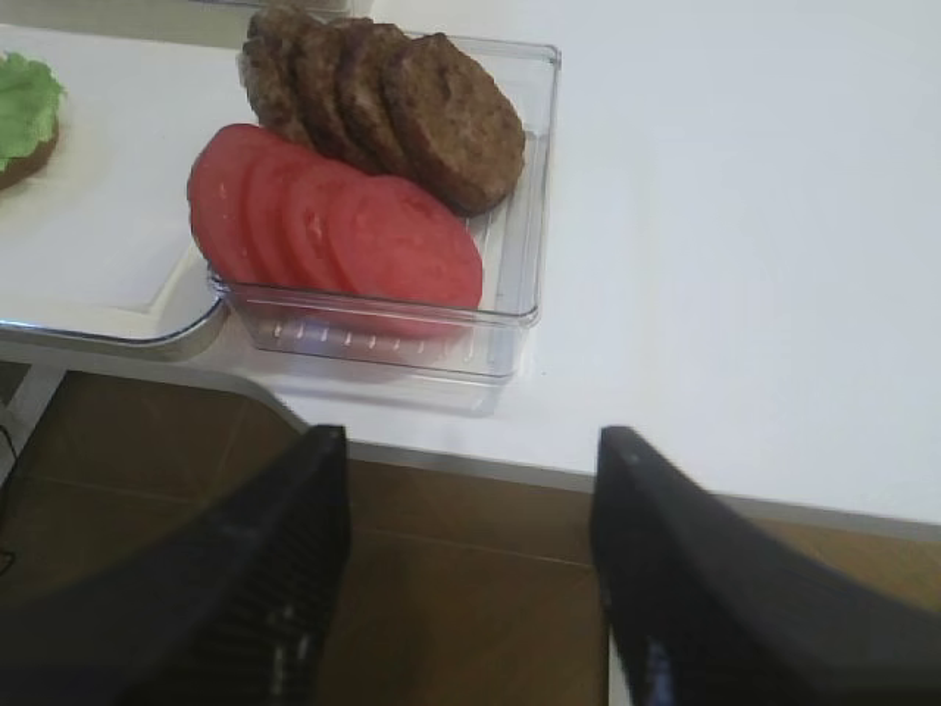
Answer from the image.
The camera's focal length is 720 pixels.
A guess about which side of the ruffled lettuce @ column 31, row 91 the thin red slice @ column 221, row 169 is on turned out correct. Which side was guessed, right or left? Right
Which has fewer pixel columns between it and the image's left edge: the ruffled lettuce @ column 31, row 91 or the thin red slice @ column 221, row 169? The ruffled lettuce
